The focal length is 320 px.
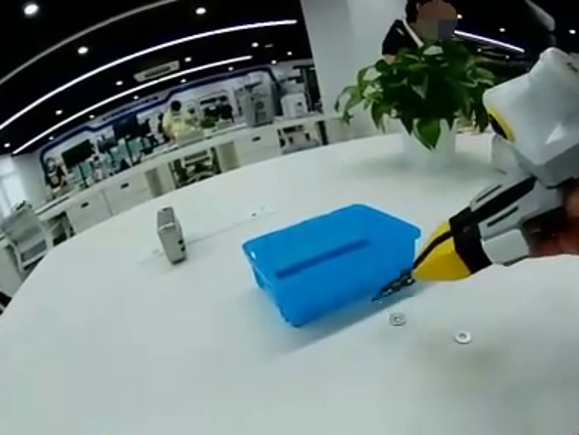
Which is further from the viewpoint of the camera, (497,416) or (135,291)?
(135,291)

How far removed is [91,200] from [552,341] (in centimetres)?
288.1

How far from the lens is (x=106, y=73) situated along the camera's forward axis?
14.951 feet

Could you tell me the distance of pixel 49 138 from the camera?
4.534 meters

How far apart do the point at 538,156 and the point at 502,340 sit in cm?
16.4

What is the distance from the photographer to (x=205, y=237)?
57.1cm

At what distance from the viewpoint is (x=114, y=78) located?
464.5 cm

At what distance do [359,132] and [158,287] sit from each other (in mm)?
3092

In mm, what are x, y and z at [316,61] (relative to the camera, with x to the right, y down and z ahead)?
(291, -1902, 3507)

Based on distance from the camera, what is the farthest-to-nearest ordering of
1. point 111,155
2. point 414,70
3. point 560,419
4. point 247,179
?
point 111,155 → point 247,179 → point 414,70 → point 560,419

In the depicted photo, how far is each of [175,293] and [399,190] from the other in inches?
17.74

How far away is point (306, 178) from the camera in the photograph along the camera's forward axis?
0.810 metres

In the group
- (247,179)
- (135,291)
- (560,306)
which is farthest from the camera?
(247,179)

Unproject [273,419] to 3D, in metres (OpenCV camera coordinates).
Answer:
(-0.013, 0.145, 0.198)

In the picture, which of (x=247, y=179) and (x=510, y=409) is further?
(x=247, y=179)

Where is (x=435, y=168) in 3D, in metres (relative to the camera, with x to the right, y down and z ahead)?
(0.349, -0.135, 0.721)

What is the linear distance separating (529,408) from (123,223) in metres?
0.991

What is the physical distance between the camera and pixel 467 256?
0.647ft

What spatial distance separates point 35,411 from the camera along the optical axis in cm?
23.2

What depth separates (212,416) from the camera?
8.25 inches

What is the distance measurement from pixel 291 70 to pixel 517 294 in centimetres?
587.1

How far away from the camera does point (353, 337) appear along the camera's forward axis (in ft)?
0.863

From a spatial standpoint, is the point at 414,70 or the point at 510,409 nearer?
the point at 510,409
